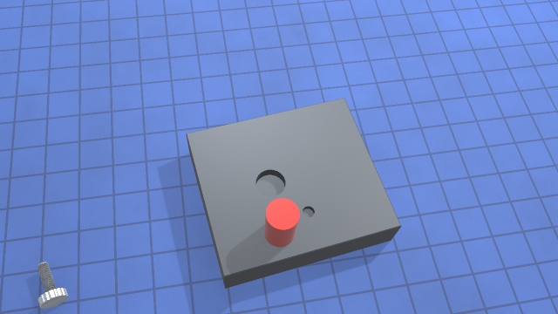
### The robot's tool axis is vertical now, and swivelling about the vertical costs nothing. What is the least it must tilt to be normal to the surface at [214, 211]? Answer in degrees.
0 deg

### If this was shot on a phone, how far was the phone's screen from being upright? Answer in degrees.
61 deg

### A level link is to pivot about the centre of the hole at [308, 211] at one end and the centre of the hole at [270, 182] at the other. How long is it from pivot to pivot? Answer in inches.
1.1 in

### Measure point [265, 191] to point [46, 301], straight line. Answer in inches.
5.1 in

